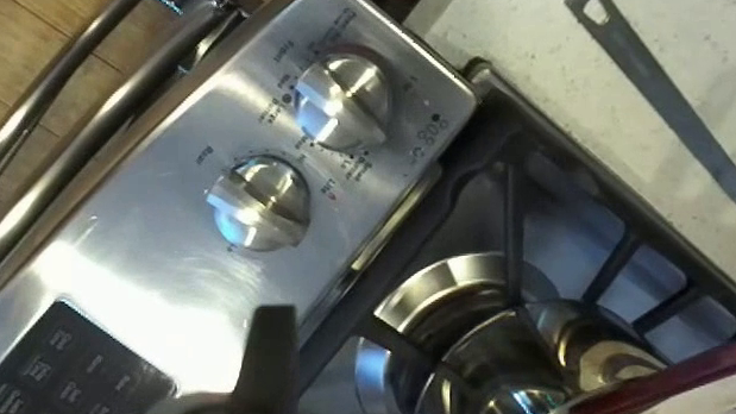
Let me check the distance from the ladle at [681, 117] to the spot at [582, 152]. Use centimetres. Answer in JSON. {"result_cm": 8.4}
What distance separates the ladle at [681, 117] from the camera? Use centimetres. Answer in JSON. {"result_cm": 54.9}
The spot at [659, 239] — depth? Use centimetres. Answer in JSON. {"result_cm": 54.2}
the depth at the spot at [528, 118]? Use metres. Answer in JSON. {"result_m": 0.479}
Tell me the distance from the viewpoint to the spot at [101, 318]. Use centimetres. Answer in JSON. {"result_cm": 48.1}
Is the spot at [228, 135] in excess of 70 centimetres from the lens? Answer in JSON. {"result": false}
